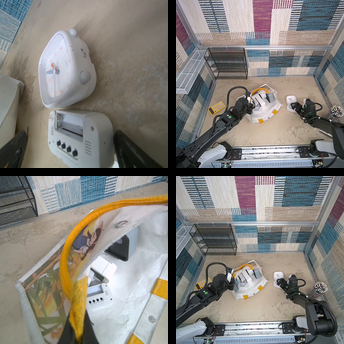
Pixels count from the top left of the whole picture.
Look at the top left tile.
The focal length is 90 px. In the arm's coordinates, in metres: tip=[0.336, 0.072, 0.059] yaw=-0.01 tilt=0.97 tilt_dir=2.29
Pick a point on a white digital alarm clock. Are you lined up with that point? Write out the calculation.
White digital alarm clock: pixel (80, 138)
Going straight down, the gripper lands at: (82, 132)
Gap right in the picture ≈ -0.002 m
Gap up in the picture ≈ -0.005 m
Picture right, in the arm's axes = (cos(yaw), sin(yaw)) = (cos(-0.01), sin(-0.01)) = (1.000, -0.010)
Picture up, in the arm's axes = (-sin(yaw), cos(yaw)) = (0.010, 1.000)
Move = gap right × picture right + gap up × picture up = -0.002 × (1.000, -0.010) + (-0.005) × (0.010, 1.000) = (-0.002, -0.005) m
Goal = tip + move = (0.336, 0.072) + (-0.002, -0.005) = (0.334, 0.067) m
Length of the move = √((-0.002)² + (-0.005)²) = 0.005 m
Lined up (within 0.02 m)? 0.005 < 0.02, so yes
